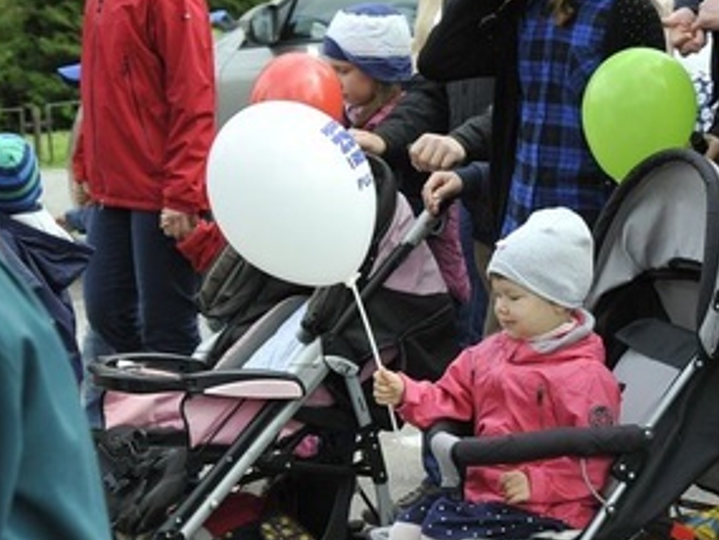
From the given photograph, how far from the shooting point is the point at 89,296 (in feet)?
25.3

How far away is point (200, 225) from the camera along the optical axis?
721 cm

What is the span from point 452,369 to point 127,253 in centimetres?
258

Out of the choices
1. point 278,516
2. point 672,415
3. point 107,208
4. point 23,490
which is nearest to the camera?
point 23,490

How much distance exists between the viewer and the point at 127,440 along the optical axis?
571cm

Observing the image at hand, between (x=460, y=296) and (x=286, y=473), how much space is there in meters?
0.72

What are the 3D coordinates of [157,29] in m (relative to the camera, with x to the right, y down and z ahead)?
(-0.60, -0.71, 7.24)

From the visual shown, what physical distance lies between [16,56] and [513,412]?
53.5 ft

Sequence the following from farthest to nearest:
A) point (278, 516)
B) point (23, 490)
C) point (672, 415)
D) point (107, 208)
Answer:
point (107, 208), point (278, 516), point (672, 415), point (23, 490)

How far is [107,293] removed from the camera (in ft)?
25.1

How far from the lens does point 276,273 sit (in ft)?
18.4

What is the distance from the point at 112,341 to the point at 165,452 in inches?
83.5

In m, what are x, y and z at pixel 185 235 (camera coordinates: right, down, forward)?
(-0.51, -0.10, 7.23)

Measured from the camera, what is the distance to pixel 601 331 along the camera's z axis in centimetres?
541

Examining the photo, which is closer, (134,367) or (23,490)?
(23,490)

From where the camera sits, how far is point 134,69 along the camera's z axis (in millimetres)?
7286

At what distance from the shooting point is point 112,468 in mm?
5685

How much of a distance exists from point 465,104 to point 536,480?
5.72 ft

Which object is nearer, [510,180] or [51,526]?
[51,526]

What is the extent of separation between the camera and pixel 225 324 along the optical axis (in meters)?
6.33

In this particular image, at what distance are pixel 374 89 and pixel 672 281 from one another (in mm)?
1680

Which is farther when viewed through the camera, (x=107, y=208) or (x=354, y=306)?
(x=107, y=208)

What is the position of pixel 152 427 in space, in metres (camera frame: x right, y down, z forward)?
(-0.48, 0.36, 5.70)
